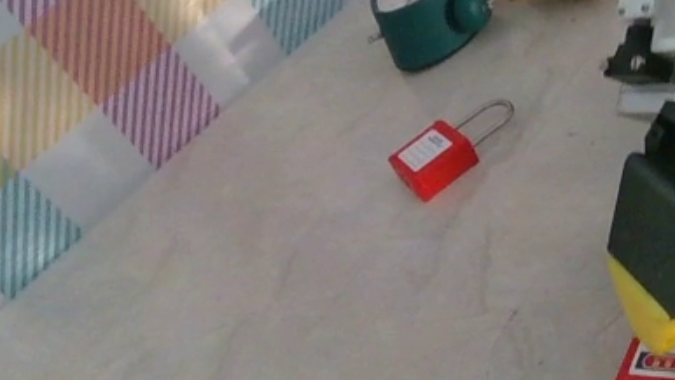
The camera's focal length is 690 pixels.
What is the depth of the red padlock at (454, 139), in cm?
46.0
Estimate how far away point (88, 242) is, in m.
0.62
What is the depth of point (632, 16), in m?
0.28
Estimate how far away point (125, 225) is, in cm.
60.7
